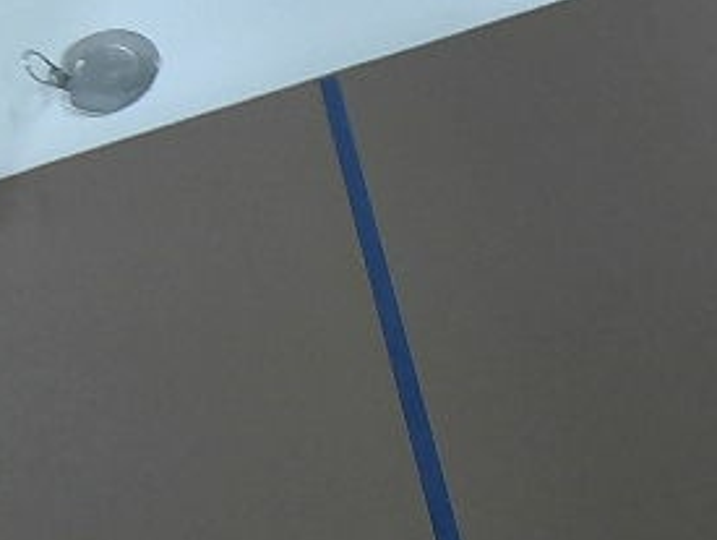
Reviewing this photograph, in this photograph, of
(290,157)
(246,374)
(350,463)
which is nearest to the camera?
(350,463)

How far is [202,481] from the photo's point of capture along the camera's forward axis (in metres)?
0.550

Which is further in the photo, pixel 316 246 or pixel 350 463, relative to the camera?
pixel 316 246

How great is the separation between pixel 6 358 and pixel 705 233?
338mm

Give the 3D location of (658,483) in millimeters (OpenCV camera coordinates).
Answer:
(125, 90, 498)

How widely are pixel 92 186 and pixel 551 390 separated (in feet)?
0.881

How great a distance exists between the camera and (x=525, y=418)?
0.527 m

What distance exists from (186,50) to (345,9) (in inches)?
3.72

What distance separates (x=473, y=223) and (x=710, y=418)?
149 millimetres

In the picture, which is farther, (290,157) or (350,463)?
(290,157)

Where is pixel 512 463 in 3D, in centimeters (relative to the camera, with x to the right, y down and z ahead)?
(6.6, 8.3, 51.8)

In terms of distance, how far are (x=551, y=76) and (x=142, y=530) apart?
294mm

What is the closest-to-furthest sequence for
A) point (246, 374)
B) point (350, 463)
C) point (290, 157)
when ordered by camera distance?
point (350, 463), point (246, 374), point (290, 157)

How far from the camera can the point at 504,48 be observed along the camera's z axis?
2.066 feet

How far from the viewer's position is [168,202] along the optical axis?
0.631m

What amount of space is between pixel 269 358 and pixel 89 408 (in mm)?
86

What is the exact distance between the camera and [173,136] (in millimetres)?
650

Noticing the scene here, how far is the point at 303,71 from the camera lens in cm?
68.2

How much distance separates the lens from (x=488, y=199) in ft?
1.923

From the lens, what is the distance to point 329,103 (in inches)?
25.16

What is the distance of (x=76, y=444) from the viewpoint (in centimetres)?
57.5

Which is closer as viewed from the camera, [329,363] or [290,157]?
[329,363]

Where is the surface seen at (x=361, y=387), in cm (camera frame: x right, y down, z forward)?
(0.2, 5.3, 55.3)
